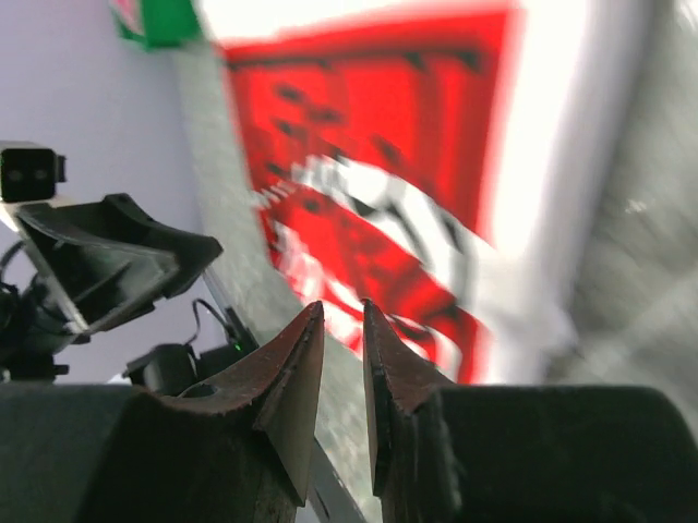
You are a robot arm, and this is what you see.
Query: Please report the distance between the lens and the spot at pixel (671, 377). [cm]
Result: 12.3 centimeters
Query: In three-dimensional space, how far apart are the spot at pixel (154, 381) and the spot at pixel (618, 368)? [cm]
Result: 52.8 centimeters
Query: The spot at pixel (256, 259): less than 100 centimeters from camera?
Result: yep
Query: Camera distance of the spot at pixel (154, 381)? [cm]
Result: 52.7 centimeters
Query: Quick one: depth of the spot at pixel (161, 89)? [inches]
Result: 26.3 inches
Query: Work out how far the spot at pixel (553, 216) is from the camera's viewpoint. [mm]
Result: 130 millimeters
